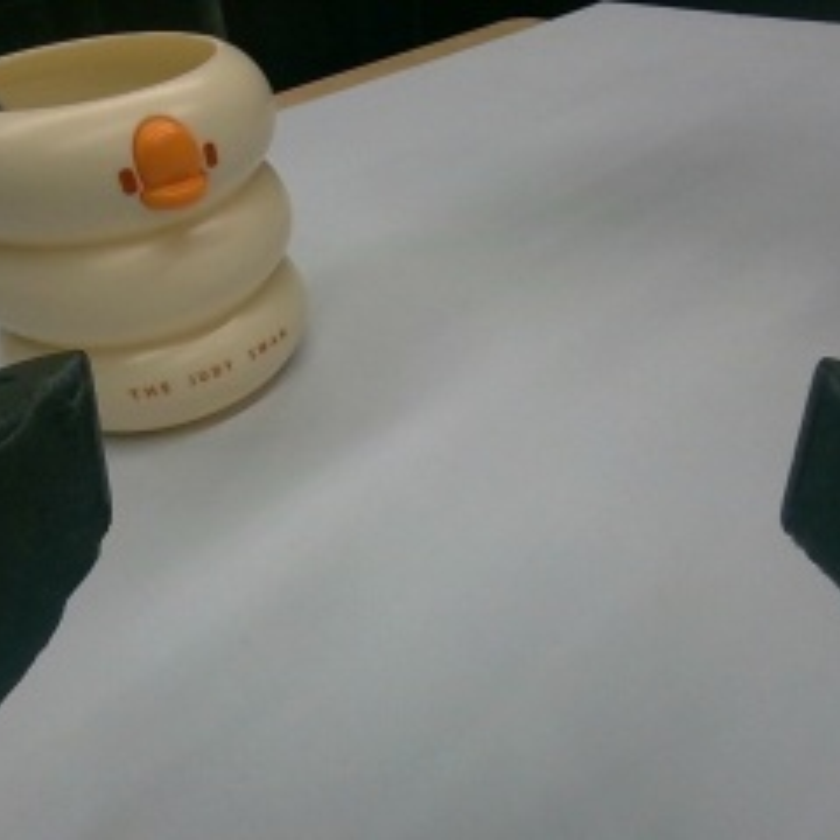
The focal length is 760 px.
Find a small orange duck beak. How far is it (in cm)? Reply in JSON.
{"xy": [173, 162], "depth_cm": 18.9}
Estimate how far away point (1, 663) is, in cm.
7.5
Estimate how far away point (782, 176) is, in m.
0.368
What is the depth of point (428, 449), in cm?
22.7
